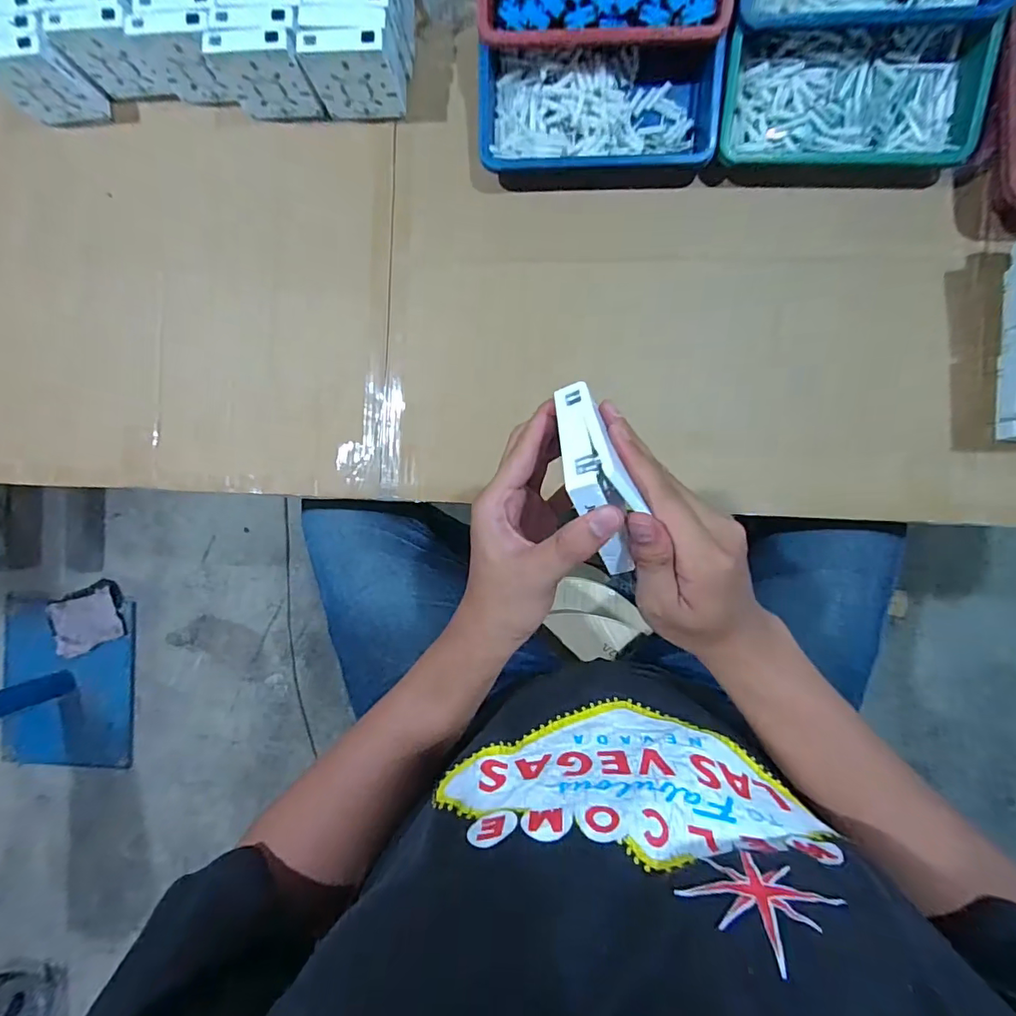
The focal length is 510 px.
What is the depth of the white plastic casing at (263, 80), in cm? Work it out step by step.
Endpoints: (204, 32), (324, 116)
Actual span ~ 15.5 cm
Apparent span = sqrt((324 - 204)**2 + (116 - 32)**2) = 146 px
Distance from the camera = focal length * actual span / apparent span = 510 * 15.5 / 146 = 54.1 cm
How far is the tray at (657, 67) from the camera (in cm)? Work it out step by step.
Endpoints: (477, 110), (722, 101)
Actual span ~ 25.1 cm
Apparent span = sqrt((722 - 477)**2 + (110 - 101)**2) = 245 px
Distance from the camera = focal length * actual span / apparent span = 510 * 25.1 / 245 = 52.2 cm
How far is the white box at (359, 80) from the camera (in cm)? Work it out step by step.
Endpoints: (302, 69), (402, 69)
Actual span ~ 10.3 cm
Apparent span = 402 - 302 = 100 px
Distance from the camera = focal length * actual span / apparent span = 510 * 10.3 / 100 = 52.5 cm
